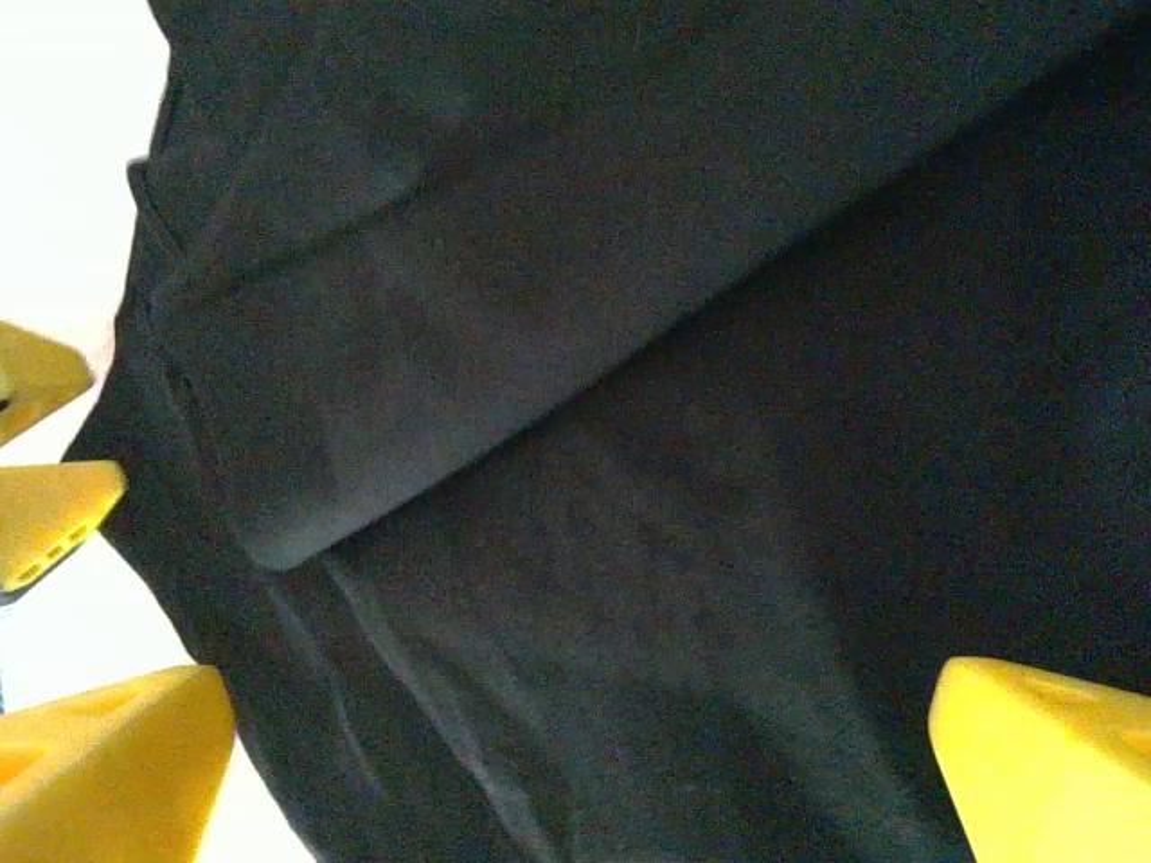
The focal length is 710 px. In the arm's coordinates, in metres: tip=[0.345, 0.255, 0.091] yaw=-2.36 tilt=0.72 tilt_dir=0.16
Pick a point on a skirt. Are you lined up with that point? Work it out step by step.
Skirt: pixel (684, 506)
Going straight down, the gripper lands at: (766, 584)
Error right in the image ≈ -0.019 m
Error up in the image ≈ 0.015 m
Image right, in the arm's axes = (cos(yaw), sin(yaw)) = (cos(-2.36), sin(-2.36)) = (-0.710, -0.704)
Image up, in the arm's axes = (-sin(yaw), cos(yaw)) = (0.704, -0.710)
Move = error right × image right + error up × image up = -0.019 × (-0.710, -0.704) + 0.015 × (0.704, -0.710) = (0.024, 0.003) m
Goal = tip + move = (0.345, 0.255) + (0.024, 0.003) = (0.369, 0.258) m
Distance to move = √(0.024² + 0.003²) = 0.024 m
Lined up (within 0.02 m)? 0.024 ≥ 0.02, so no
